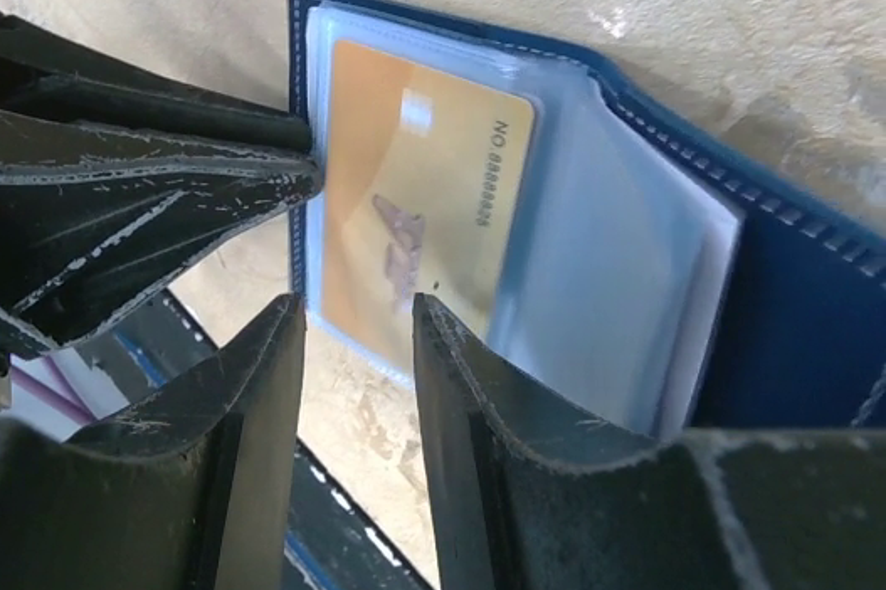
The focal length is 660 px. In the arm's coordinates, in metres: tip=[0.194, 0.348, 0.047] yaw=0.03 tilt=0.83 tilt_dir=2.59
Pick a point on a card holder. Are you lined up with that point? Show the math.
Card holder: pixel (797, 357)
Spot straight below the gripper: (429, 263)
Offset right in the image: about 0.079 m
Offset up in the image: about 0.008 m (measured parallel to the ground, though from here the point appears below the landing spot)
Image right, in the arm's axes = (cos(yaw), sin(yaw)) = (cos(0.03), sin(0.03)) = (1.000, 0.030)
Image up, in the arm's axes = (-sin(yaw), cos(yaw)) = (-0.030, 1.000)
Move = offset right * image right + offset up * image up = 0.079 * (1.000, 0.030) + 0.008 * (-0.030, 1.000) = (0.079, 0.010) m
Target = tip + move = (0.194, 0.348) + (0.079, 0.010) = (0.273, 0.358) m
Length of the move = sqrt(0.079^2 + 0.010^2) = 0.080 m
Lined up (within 0.02 m)? 0.080 >= 0.02, so no
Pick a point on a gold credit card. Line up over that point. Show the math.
Gold credit card: pixel (424, 143)
Spot straight below the gripper: (429, 263)
Offset right in the image: about -0.003 m
Offset up in the image: about 0.032 m
Image right, in the arm's axes = (cos(yaw), sin(yaw)) = (cos(0.03), sin(0.03)) = (1.000, 0.030)
Image up, in the arm's axes = (-sin(yaw), cos(yaw)) = (-0.030, 1.000)
Move = offset right * image right + offset up * image up = -0.003 * (1.000, 0.030) + 0.032 * (-0.030, 1.000) = (-0.004, 0.032) m
Target = tip + move = (0.194, 0.348) + (-0.004, 0.032) = (0.190, 0.380) m
Length of the move = sqrt((-0.004)^2 + 0.032^2) = 0.032 m
Lined up before the move (within 0.02 m)? 0.032 >= 0.02, so no
